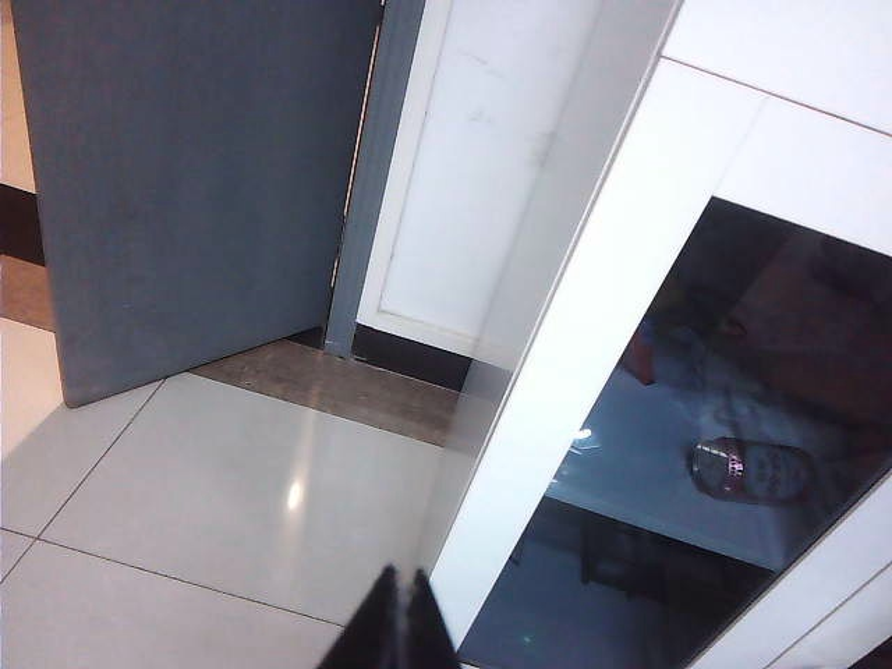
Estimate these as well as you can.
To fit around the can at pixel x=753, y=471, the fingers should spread seven centimetres.
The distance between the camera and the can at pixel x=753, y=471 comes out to sixty-six centimetres.
